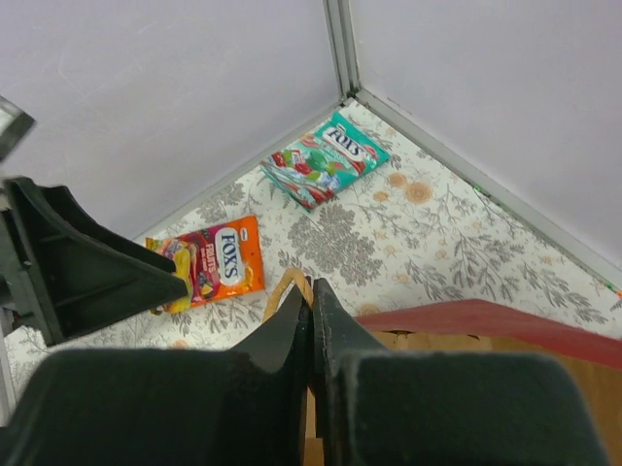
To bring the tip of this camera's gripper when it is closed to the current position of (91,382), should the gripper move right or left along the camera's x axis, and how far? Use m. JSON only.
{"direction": "left", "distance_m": 0.019}

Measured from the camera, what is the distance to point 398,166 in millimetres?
600

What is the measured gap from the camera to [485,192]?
549mm

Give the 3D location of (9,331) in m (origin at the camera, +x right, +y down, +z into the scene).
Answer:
(-0.484, 0.149, 0.597)

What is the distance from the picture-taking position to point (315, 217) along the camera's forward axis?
0.584 m

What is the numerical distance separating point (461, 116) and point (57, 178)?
0.581 m

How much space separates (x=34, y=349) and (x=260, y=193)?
0.415m

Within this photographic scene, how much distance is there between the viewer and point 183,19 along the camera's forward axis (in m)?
0.494

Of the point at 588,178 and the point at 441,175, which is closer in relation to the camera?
the point at 588,178

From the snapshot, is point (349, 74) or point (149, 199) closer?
point (149, 199)

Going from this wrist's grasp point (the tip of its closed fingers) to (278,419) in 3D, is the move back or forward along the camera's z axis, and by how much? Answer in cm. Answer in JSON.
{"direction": "back", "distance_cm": 9.2}

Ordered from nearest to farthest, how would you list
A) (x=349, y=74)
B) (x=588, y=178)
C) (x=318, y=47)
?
1. (x=588, y=178)
2. (x=318, y=47)
3. (x=349, y=74)

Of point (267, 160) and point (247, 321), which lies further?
point (267, 160)

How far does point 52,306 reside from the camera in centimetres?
21.8

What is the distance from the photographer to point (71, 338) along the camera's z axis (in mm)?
225

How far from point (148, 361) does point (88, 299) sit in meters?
0.240

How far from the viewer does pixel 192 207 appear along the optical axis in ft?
2.110

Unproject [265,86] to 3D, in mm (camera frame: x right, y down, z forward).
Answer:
(-82, -253, 636)

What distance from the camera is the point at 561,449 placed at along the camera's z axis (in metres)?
0.029

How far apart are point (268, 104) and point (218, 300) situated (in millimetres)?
349

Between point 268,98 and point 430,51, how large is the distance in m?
0.277

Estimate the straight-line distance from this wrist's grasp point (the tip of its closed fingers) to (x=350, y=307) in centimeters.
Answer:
36.4

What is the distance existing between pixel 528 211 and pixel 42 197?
1.799 ft

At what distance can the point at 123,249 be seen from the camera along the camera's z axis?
0.334 metres

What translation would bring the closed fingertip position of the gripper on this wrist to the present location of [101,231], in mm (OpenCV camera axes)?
(-184, -24, 179)

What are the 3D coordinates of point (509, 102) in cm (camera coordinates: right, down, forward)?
(23.3, -16.1, 44.9)

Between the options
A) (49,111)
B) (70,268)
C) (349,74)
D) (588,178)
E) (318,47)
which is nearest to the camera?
(70,268)
